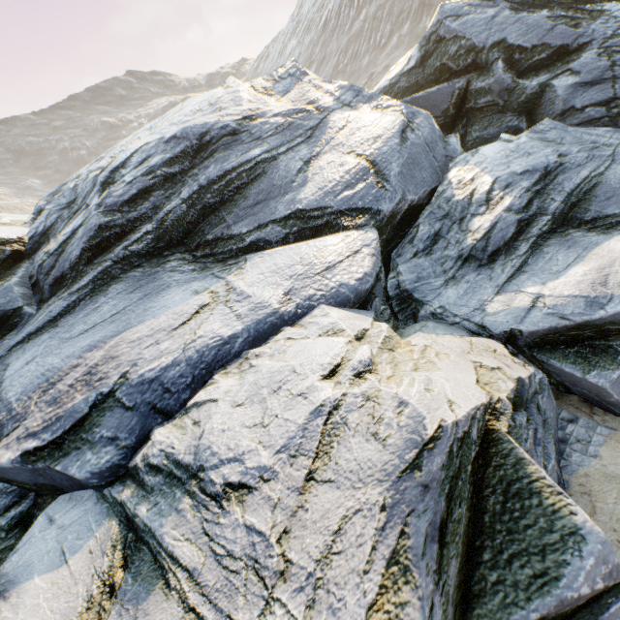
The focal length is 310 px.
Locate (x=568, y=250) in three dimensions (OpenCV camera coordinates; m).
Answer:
(5.16, -1.19, 6.20)

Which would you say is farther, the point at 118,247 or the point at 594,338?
the point at 118,247

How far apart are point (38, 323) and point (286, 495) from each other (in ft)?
29.5

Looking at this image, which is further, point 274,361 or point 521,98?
point 521,98

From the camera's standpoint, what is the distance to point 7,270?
34.8 ft

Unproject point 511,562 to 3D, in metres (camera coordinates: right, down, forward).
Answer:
(1.60, 2.01, 2.47)

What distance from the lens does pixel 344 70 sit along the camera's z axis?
67.7 meters

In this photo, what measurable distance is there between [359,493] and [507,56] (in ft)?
47.8

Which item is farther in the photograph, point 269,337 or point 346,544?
point 269,337

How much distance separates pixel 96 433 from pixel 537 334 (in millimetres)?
7724

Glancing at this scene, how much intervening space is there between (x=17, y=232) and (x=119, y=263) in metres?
6.23

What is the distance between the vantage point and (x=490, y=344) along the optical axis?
552 centimetres

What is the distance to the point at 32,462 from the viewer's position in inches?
193

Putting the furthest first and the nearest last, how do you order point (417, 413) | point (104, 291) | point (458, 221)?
point (104, 291)
point (458, 221)
point (417, 413)

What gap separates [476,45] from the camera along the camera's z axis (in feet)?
36.7

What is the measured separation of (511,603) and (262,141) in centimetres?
1093

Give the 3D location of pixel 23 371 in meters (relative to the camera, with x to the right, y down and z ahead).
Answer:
(-6.43, 1.38, 6.96)

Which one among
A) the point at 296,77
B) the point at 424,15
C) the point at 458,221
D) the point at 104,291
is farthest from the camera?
the point at 424,15

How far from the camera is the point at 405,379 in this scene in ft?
10.8

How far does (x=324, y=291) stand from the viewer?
5.59m

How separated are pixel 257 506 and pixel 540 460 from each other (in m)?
3.93

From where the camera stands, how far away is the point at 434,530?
7.82ft

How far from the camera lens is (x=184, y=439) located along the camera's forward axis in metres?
4.05
